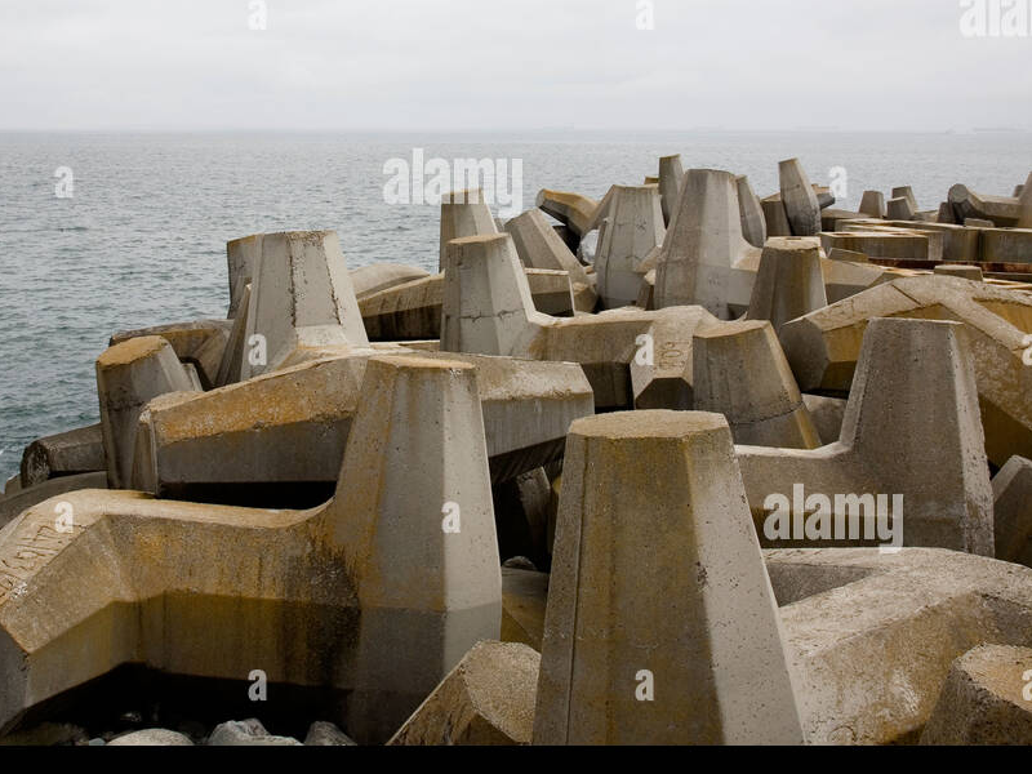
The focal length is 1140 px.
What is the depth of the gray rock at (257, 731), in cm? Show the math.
Edges: (205, 741), (300, 742)
Physical size: about 31.4 cm
Size in pixels = sqrt((300 - 205)^2 + (742 - 741)^2) = 95 px
Distance from the camera = focal length * physical size / size in pixels = 1140 * 31.4 / 95 = 376.8 cm
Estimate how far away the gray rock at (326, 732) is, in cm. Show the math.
Edges: (303, 741), (355, 742)
Physical size: about 18.5 cm
Size in pixels = sqrt((355 - 303)^2 + (742 - 741)^2) = 52 px
Distance from the camera = focal length * physical size / size in pixels = 1140 * 18.5 / 52 = 405.6 cm
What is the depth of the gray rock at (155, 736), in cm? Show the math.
Edges: (107, 741), (193, 741)
Physical size: about 28.0 cm
Size in pixels = 193 - 107 = 86 px
Distance from the camera = focal length * physical size / size in pixels = 1140 * 28.0 / 86 = 371.2 cm
